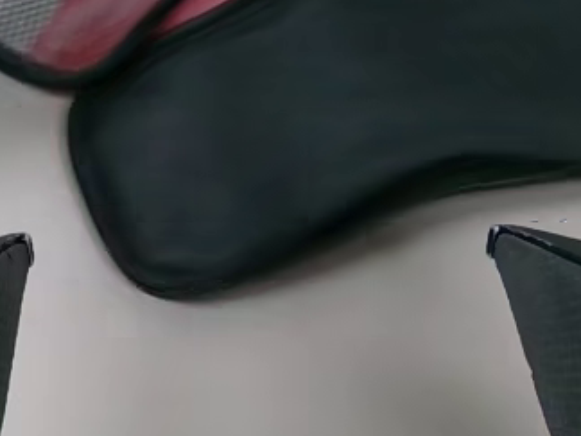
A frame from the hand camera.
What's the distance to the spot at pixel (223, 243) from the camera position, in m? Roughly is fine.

It's roughly 0.20 meters from the lens.

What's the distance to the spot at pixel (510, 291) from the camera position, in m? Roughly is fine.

It's roughly 0.11 meters from the lens.

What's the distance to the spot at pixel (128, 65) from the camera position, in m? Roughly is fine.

It's roughly 0.25 meters from the lens.

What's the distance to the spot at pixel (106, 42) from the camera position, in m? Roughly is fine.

It's roughly 0.26 meters from the lens.

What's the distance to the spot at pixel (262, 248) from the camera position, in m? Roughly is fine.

It's roughly 0.19 meters from the lens.

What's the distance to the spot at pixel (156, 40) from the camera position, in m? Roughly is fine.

It's roughly 0.25 meters from the lens.

